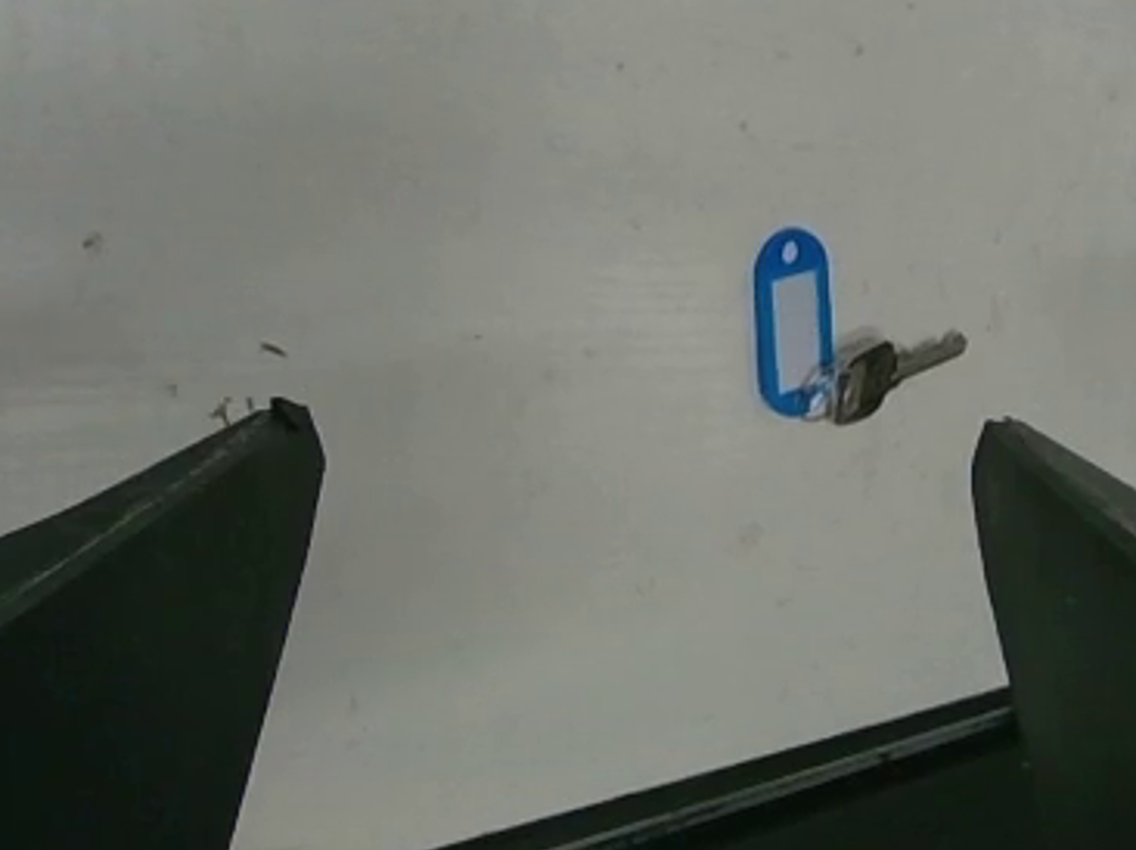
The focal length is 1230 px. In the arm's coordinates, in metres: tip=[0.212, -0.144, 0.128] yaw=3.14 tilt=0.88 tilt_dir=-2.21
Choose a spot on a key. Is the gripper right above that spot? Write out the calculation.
Key: at (876, 370)
Going straight down, the gripper lands at: (324, 284)
Error right in the image ≈ 0.147 m
Error up in the image ≈ -0.040 m
Image right, in the arm's axes = (cos(yaw), sin(yaw)) = (cos(3.14), sin(3.14)) = (-1.000, 0.002)
Image up, in the arm's axes = (-sin(yaw), cos(yaw)) = (-0.002, -1.000)
Move = error right × image right + error up × image up = 0.147 × (-1.000, 0.002) + (-0.040) × (-0.002, -1.000) = (-0.147, 0.040) m
New position = tip + move = (0.212, -0.144) + (-0.147, 0.040) = (0.065, -0.104) m
Distance to move = √((-0.147)² + 0.040²) = 0.152 m
Lined up (within 0.02 m)? 0.152 ≥ 0.02, so no
